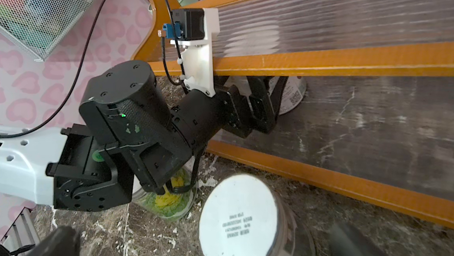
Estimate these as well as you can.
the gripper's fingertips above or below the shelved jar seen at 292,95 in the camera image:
below
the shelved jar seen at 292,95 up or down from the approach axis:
down
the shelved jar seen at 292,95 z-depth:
408 mm
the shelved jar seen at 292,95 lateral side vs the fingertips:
right
